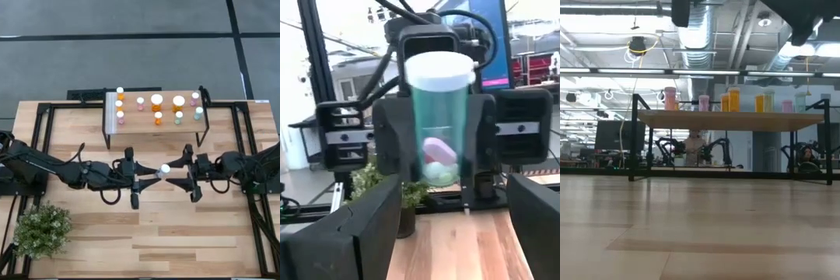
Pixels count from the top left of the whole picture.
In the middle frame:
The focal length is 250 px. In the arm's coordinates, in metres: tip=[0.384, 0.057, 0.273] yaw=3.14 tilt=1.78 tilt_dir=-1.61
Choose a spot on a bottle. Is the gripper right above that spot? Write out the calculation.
Bottle: at (441, 133)
Spot straight below the gripper: (455, 183)
Offset right in the image ≈ -0.003 m
Offset up in the image ≈ 0.014 m
Image right, in the arm's axes = (cos(yaw), sin(yaw)) = (cos(3.14), sin(3.14)) = (-1.000, 0.002)
Image up, in the arm's axes = (-sin(yaw), cos(yaw)) = (-0.002, -1.000)
Move = offset right × image right + offset up × image up = -0.003 × (-1.000, 0.002) + 0.014 × (-0.002, -1.000) = (0.003, -0.014) m
Target = tip + move = (0.384, 0.057) + (0.003, -0.014) = (0.387, 0.043) m
Distance to move = √(0.003² + (-0.014)²) = 0.014 m
Lined up (within 0.02 m)? 0.014 < 0.02, so yes
